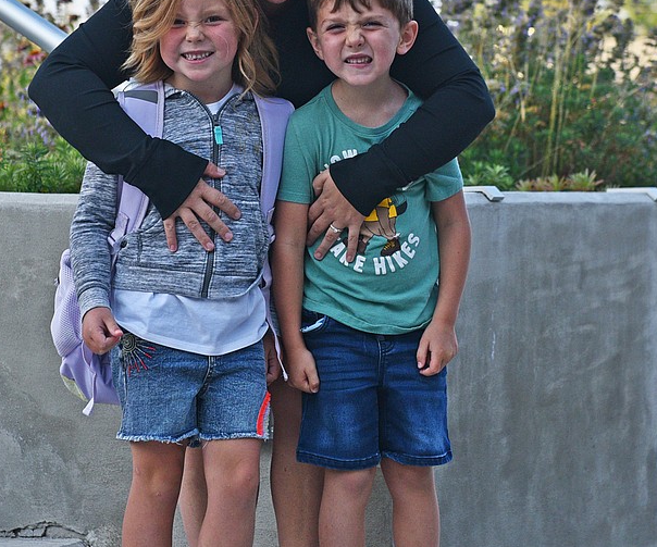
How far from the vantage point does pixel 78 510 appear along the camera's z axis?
13.3 ft

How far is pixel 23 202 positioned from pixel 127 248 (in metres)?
0.84

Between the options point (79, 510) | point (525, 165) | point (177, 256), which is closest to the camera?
point (177, 256)

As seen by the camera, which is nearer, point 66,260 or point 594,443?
point 66,260

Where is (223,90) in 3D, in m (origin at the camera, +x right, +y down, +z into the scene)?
(-0.22, -0.38, 3.39)

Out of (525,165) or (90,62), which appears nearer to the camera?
(90,62)

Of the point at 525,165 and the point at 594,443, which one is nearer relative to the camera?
the point at 594,443

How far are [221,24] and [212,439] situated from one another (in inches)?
32.9

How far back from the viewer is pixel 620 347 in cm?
483

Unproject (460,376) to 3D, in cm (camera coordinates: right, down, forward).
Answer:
(32, 25, 402)

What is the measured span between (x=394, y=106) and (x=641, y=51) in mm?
4381

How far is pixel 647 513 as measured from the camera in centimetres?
501

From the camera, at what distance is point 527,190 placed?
512 centimetres

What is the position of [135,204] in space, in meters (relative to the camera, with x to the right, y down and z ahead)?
(-0.39, -0.14, 3.31)

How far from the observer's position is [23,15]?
4.02m

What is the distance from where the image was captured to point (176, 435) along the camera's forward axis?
3.25 meters

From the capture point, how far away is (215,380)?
3290mm

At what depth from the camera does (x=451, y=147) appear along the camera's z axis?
11.0ft

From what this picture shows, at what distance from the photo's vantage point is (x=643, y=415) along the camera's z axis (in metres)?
4.97

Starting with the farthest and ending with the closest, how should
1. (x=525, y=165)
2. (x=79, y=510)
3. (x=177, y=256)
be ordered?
(x=525, y=165) → (x=79, y=510) → (x=177, y=256)

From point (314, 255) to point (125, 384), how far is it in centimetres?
47

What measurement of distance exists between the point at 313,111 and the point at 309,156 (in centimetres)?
11

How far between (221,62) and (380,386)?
0.75 m
